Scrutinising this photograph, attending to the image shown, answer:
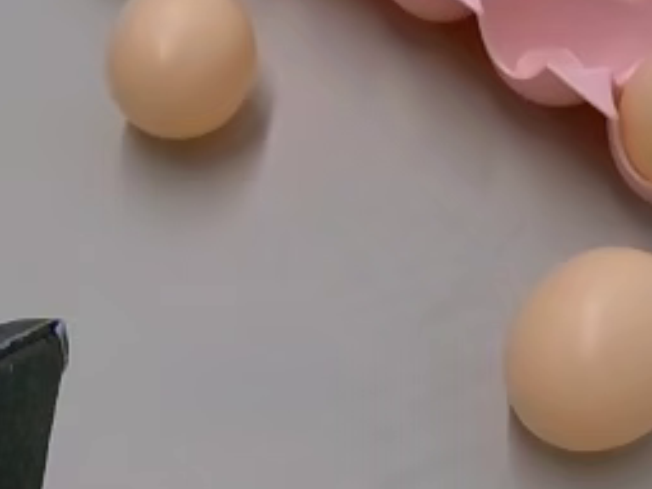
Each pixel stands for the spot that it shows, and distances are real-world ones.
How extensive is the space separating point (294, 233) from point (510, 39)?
0.078 meters

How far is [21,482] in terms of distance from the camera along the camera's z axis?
3.38 inches

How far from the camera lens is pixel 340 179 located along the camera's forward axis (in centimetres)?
26.1

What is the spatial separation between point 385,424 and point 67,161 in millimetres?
113

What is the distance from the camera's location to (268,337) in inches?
9.02

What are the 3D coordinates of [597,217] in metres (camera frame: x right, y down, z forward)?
(0.068, -0.007, 0.253)

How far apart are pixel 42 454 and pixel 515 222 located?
0.176 metres

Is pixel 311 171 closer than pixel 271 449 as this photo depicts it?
No

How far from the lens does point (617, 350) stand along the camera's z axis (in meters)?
0.194

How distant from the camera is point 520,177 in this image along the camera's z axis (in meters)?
0.262

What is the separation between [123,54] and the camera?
0.820ft

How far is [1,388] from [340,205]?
0.179 metres

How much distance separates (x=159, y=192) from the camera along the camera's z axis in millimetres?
258

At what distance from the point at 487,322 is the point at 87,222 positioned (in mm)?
102

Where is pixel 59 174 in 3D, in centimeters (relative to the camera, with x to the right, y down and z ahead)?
(-6.9, -1.8, 26.2)

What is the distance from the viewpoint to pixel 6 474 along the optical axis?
81 millimetres

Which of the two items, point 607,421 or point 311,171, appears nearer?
point 607,421

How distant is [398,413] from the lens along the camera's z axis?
0.216 m

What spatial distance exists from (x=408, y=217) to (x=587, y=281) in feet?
0.200

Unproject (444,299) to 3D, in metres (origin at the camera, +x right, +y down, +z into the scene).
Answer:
(0.028, 0.013, 0.236)
